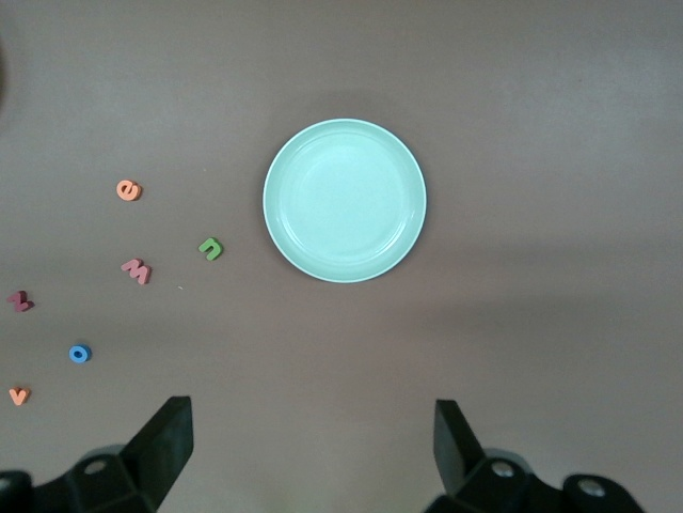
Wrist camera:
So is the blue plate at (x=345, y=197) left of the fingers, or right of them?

Right

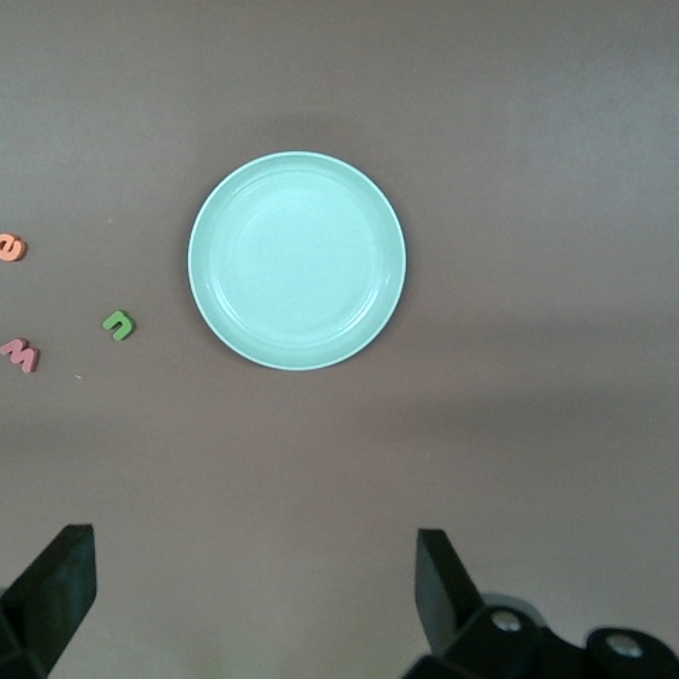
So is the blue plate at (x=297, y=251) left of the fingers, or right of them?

Right

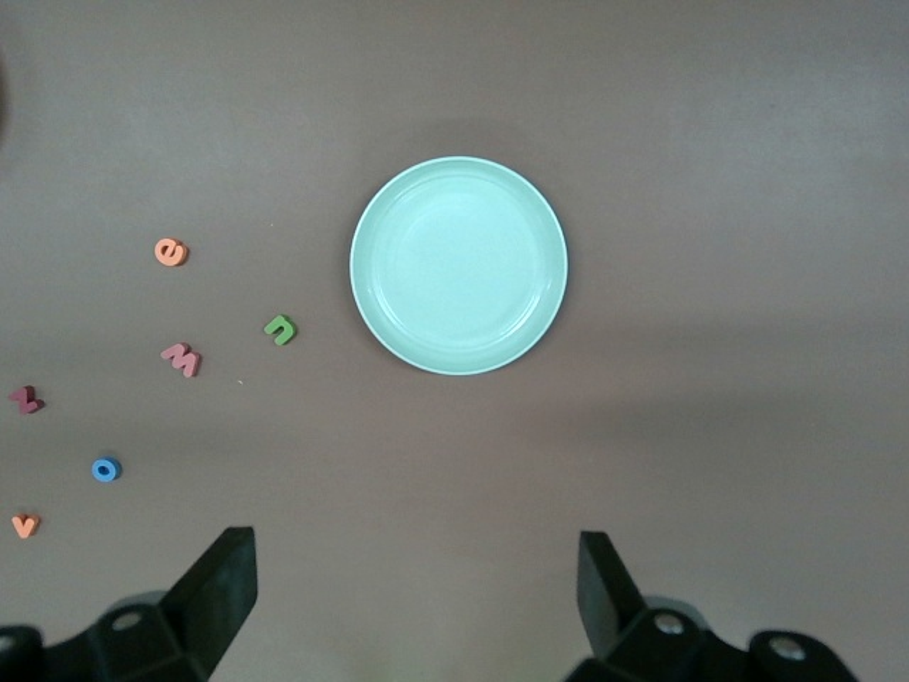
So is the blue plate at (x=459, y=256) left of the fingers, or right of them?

Right

